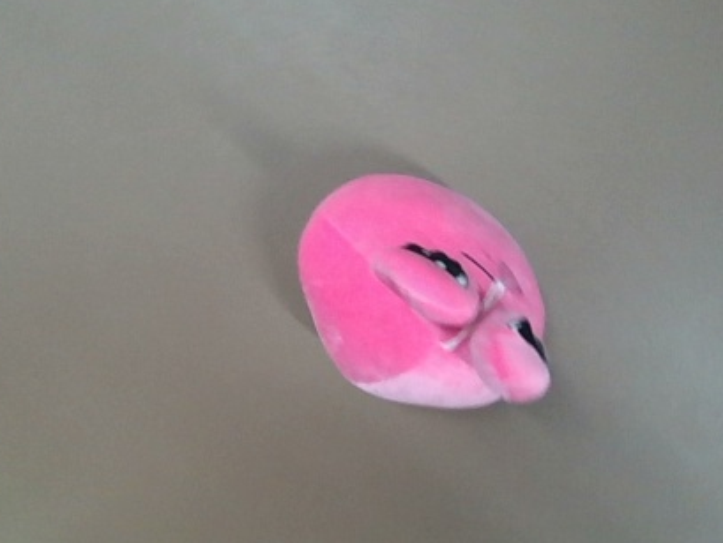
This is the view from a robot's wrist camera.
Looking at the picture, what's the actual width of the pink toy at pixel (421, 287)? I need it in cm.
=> 16 centimeters.
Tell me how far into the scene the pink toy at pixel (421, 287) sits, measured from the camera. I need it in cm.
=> 36 centimeters.
